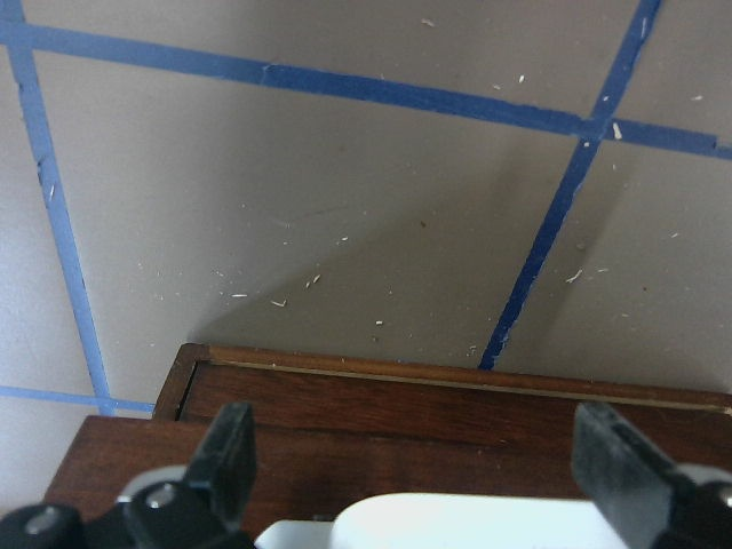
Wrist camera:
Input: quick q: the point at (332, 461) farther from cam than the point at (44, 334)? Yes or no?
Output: no
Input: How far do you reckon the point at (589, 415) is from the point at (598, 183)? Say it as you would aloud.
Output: one hundred forty-eight millimetres
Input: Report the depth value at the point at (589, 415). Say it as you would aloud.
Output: one hundred twenty-eight millimetres
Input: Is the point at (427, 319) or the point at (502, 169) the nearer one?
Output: the point at (502, 169)
